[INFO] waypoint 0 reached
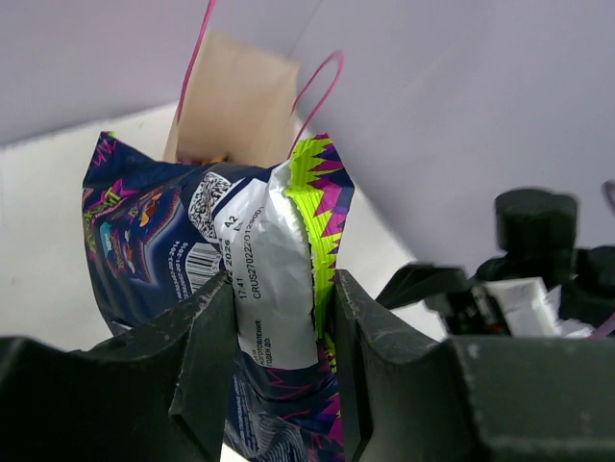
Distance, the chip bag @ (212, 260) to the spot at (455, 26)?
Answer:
643 mm
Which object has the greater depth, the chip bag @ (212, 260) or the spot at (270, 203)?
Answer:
the chip bag @ (212, 260)
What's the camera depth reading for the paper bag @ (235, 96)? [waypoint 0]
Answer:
467 mm
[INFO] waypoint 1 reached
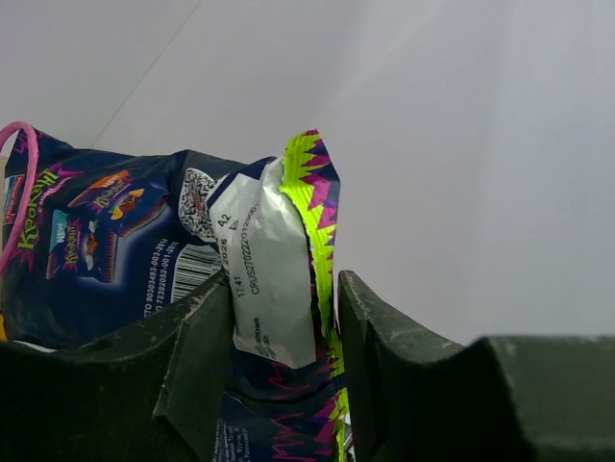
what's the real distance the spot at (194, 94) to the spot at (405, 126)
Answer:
345 mm
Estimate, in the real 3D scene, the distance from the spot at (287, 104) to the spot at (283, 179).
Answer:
520 mm
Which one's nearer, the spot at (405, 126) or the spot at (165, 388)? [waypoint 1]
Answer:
the spot at (165, 388)
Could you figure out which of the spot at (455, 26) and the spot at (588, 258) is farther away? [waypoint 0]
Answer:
the spot at (455, 26)
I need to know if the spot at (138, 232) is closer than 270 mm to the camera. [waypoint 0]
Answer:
yes
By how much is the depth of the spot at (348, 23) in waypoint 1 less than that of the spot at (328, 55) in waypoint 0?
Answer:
226 mm
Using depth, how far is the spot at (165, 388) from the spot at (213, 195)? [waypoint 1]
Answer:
70 mm
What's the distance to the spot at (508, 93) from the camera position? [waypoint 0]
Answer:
604 mm
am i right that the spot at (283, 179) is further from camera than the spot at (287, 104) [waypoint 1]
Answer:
no
